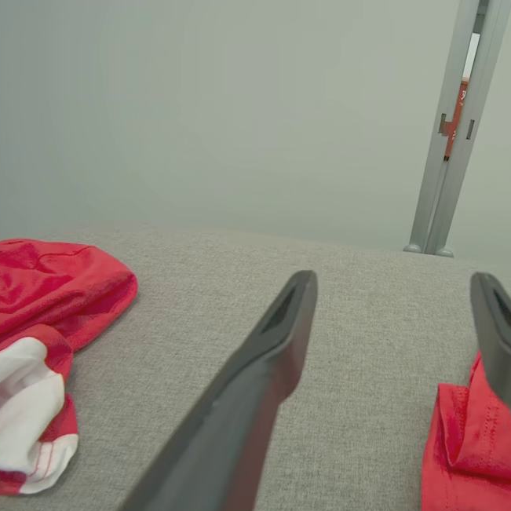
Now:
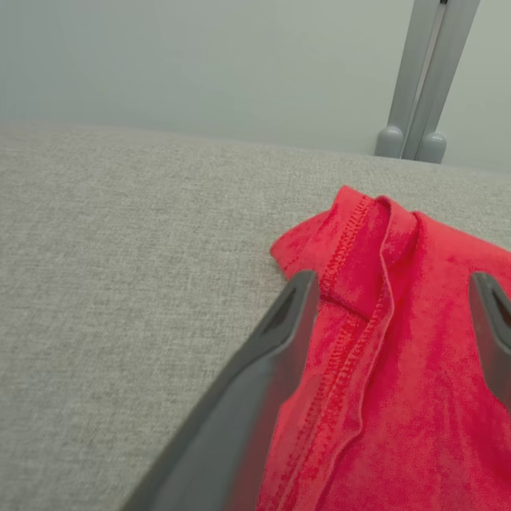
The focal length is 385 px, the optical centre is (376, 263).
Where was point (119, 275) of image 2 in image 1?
[280, 285]
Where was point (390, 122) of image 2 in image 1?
[411, 241]
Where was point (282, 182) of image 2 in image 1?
[350, 256]
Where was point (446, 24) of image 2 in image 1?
[446, 178]
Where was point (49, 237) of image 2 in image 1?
[245, 270]
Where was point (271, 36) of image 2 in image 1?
[333, 187]
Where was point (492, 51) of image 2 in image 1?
[479, 193]
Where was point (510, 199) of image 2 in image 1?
[481, 270]
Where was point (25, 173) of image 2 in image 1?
[224, 247]
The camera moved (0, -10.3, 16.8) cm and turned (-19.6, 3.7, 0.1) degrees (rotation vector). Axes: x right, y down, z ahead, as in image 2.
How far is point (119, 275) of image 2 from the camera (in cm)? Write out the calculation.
In image 1: (280, 285)
Lens distortion: small
Without the rotation = (280, 285) rotated by (19.6, -3.7, -0.1) degrees = (248, 149)
Disparity in x = 248 − 119 = 129 px
Pixels from centre = 248 − 376 = -128 px
Depth = (focal length × move right − pixels from centre × move ahead) ÷ disparity = (385 × 0 − (-128) × 16.8) ÷ 129 = (0 − (-2150.4)) ÷ 129 = 2150.4 ÷ 129 = 16.7 cm
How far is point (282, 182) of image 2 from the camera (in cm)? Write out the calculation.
In image 1: (350, 256)
Lens distortion: small
Without the rotation = (350, 256) rotated by (19.6, -3.7, -0.1) degrees = (322, 117)
Disparity in y = 117 − 182 = -65 px
Pixels from centre = 117 − 263 = -146 px
Depth = (focal length × move down − pixels from centre × move ahead) ÷ disparity = (385 × (-10.3) − (-146) × 16.8) ÷ (-65) = (-3965.5 − (-2452.8)) ÷ (-65) = -1512.7 ÷ (-65) = 23.3 cm
